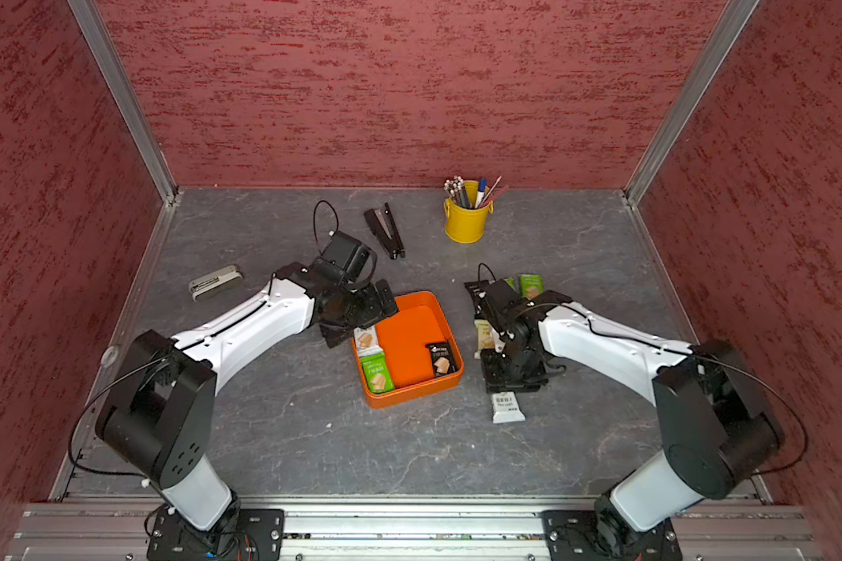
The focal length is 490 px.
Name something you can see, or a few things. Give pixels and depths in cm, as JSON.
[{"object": "aluminium front rail", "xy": [318, 535], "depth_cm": 76.7}, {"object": "yellow pen cup", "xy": [465, 225], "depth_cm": 111.3}, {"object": "pens in cup", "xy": [476, 192], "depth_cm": 109.7}]
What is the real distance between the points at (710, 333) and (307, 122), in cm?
96.4
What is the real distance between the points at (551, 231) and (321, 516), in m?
0.78
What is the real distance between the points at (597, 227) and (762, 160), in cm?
36.1
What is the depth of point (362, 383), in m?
0.87
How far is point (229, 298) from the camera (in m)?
1.03
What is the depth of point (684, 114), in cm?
106.7
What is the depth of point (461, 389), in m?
0.92
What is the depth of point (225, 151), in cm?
118.1
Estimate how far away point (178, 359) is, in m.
0.48
